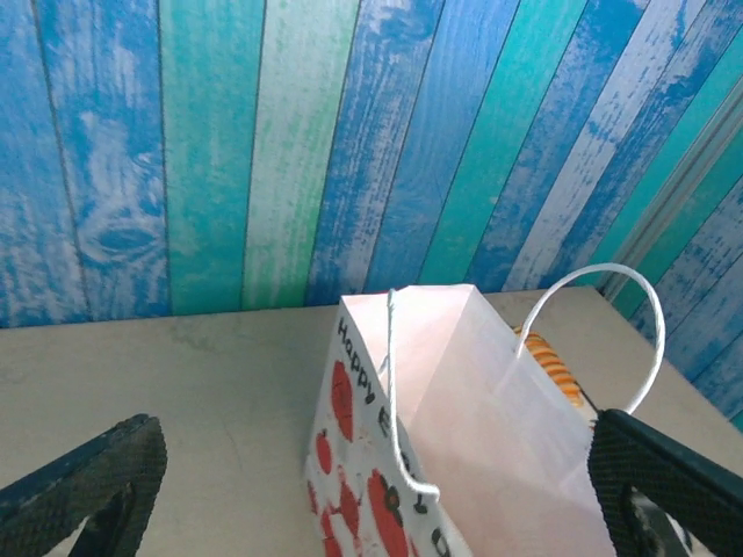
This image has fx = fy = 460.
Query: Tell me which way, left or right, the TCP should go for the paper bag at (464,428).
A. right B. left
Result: A. right
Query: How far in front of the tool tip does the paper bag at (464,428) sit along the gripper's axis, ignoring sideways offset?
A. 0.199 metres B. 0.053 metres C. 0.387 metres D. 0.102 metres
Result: A. 0.199 metres
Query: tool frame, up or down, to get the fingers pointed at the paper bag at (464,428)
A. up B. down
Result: B. down
